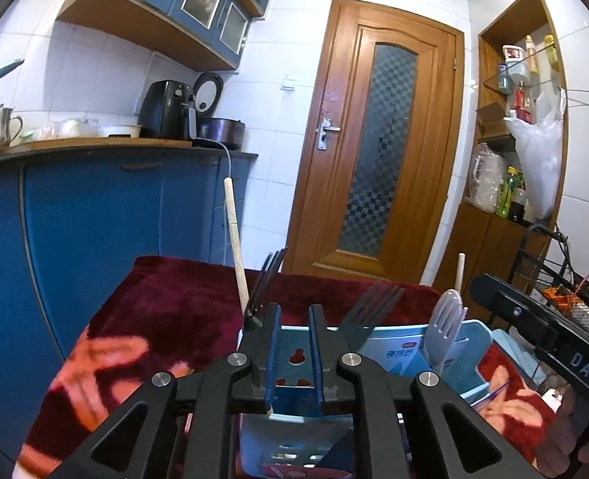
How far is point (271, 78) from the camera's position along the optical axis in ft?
4.111

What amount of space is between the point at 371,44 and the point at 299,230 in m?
1.214

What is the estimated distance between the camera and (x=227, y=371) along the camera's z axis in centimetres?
6.7

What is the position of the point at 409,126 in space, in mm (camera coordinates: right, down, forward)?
(635, -633, 1186)

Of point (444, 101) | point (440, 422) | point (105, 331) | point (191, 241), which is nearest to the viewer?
point (440, 422)

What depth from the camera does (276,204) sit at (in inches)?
57.57

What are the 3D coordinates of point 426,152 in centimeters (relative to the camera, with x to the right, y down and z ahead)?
(73.9, -49.6, 120.4)

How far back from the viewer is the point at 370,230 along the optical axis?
1391 mm

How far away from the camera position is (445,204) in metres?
1.257

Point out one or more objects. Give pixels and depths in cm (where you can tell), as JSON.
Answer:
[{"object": "light blue utensil holder", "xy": [387, 351], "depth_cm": 15.2}, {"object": "pale plastic fork", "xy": [444, 327], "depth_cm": 12.5}, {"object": "dark red patterned cloth", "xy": [173, 313], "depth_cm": 27.0}, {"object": "wire rack", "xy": [561, 284]}, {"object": "wooden door", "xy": [379, 151], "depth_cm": 125.8}, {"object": "wooden chopstick", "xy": [234, 244], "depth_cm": 13.7}]

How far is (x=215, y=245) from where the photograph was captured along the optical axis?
3.928 feet

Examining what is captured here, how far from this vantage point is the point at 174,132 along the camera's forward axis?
898mm

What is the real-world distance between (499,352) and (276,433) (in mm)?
392

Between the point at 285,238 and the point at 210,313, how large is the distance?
1.224 meters

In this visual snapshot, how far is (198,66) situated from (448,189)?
165.3 centimetres

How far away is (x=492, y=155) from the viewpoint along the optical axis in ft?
2.875

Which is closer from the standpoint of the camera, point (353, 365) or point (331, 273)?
point (353, 365)

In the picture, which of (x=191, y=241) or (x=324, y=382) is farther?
(x=191, y=241)
